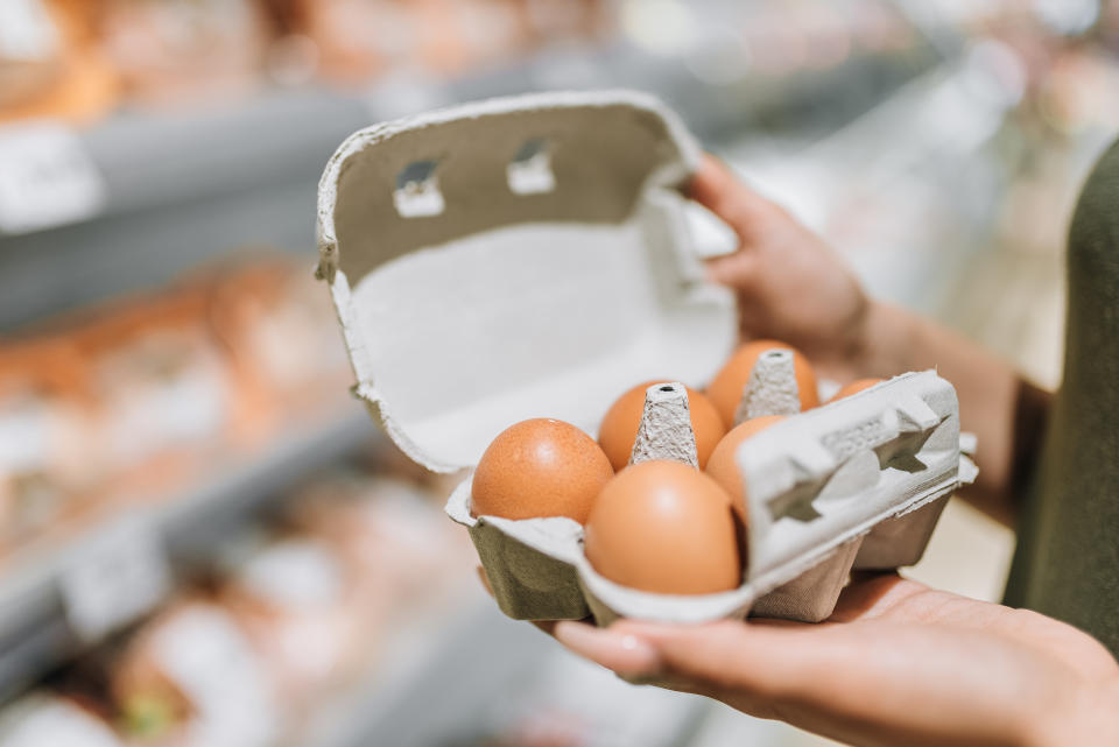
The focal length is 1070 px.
### Is point 1113,500 at a shallower depth than point 732,620? Return a boolean.
false

### From the camera's point of view, is point 633,134 or the brown egg @ 664,531 farther away?
Farther: point 633,134

### Distance, point 1113,500 to the brown egg @ 664,531?
About 174 mm apart.

